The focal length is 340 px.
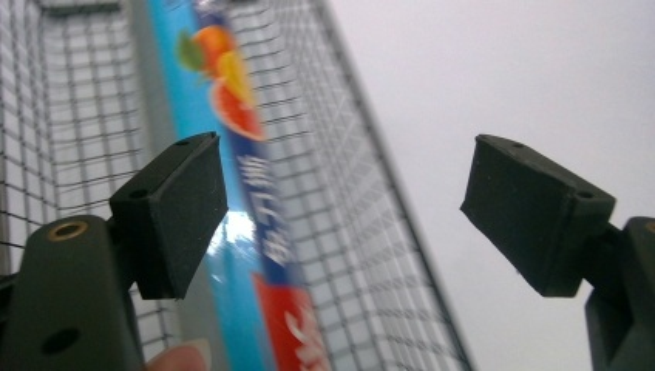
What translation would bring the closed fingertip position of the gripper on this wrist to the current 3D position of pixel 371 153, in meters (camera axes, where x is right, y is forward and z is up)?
(0.025, 0.117, 0.017)

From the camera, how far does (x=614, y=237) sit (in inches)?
2.96

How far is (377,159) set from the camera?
0.223m

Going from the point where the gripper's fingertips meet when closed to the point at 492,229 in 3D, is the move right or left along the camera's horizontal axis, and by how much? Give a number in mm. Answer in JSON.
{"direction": "right", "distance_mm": 44}

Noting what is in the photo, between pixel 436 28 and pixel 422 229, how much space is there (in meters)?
0.177

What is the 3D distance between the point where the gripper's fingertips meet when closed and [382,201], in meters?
0.110

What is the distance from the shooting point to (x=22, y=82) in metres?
0.196

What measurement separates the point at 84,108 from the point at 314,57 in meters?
0.154

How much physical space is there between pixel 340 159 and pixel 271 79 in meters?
0.076

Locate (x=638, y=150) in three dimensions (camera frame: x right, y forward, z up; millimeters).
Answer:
(257, 275, 29)

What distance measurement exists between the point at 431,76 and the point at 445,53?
3.0cm

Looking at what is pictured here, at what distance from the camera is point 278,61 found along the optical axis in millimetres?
241

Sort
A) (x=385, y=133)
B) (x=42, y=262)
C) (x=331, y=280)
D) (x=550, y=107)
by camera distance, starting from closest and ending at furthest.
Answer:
(x=42, y=262) < (x=331, y=280) < (x=385, y=133) < (x=550, y=107)

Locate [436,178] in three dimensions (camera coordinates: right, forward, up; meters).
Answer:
(0.074, 0.227, 0.005)

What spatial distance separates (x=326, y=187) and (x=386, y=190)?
0.128 feet

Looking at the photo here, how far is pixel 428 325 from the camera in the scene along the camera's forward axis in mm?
191

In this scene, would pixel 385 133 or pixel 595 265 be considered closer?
pixel 595 265

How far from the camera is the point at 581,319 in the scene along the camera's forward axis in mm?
213

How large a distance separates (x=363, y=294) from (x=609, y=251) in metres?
0.132

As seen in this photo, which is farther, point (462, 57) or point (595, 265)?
point (462, 57)

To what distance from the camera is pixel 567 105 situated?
27.8 centimetres

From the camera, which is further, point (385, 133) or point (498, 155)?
point (385, 133)

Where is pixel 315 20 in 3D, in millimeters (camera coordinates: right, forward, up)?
(-9, 252, 124)

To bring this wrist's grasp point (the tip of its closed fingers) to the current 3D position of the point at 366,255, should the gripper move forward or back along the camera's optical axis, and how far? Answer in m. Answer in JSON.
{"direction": "forward", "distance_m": 0.090}

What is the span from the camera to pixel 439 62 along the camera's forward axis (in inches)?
10.54

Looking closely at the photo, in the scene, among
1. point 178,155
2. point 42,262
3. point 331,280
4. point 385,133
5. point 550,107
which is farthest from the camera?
point 550,107

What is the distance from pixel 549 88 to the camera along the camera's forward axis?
281 mm
